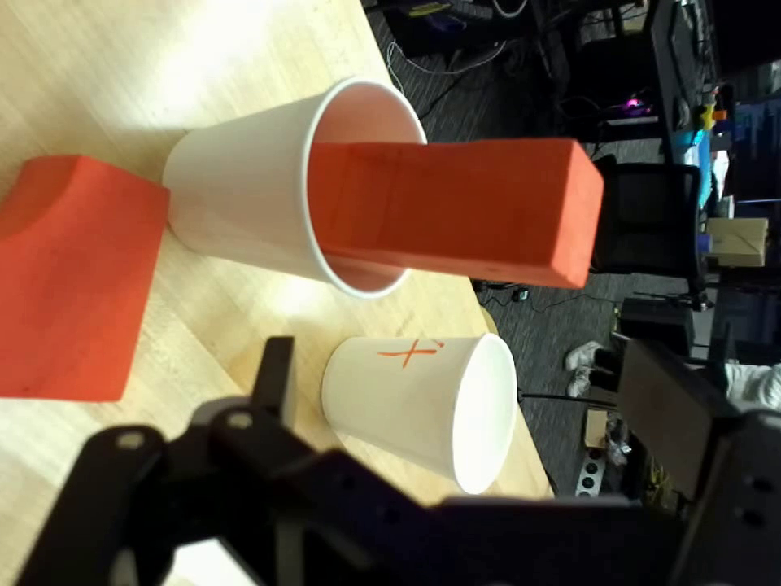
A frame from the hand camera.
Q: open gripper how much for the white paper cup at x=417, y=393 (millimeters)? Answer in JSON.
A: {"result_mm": 67}
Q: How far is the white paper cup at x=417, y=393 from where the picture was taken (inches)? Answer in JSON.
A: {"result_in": 11.8}
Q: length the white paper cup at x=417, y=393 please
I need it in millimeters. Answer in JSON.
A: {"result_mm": 109}
